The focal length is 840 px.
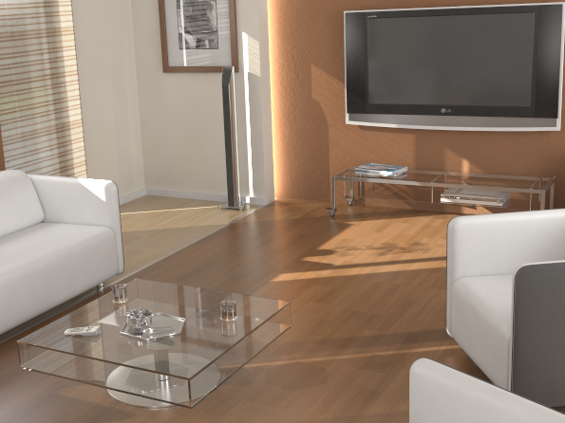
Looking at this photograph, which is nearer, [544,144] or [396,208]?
[544,144]

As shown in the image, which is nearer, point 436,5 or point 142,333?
point 142,333

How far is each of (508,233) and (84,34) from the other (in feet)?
13.1

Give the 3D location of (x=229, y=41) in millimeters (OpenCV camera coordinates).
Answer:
(-434, -1389, 6831)

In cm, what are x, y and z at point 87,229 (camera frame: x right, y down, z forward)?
(-119, 11, 508)

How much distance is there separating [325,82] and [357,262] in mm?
1909

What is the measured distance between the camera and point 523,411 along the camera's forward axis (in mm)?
2241

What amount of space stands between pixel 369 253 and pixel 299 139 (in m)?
1.69

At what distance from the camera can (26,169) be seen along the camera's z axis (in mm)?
6143

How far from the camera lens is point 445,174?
21.0ft

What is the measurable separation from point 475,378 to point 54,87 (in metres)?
4.78

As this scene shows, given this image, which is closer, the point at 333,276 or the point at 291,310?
the point at 291,310

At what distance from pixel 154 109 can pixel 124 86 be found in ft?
1.09

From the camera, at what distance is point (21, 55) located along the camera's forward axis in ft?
19.7

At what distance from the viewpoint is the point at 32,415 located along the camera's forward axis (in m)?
3.59

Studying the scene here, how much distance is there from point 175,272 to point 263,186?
71.3 inches

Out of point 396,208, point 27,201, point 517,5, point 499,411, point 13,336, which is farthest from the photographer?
point 396,208

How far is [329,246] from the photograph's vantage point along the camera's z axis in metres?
5.88

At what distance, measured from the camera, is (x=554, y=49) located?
5943 millimetres

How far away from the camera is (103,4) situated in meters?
6.82

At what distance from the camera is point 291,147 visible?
23.3 feet

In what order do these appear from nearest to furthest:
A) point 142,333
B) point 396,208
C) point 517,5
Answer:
point 142,333
point 517,5
point 396,208

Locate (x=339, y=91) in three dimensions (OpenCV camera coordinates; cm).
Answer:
(45, -96, 680)
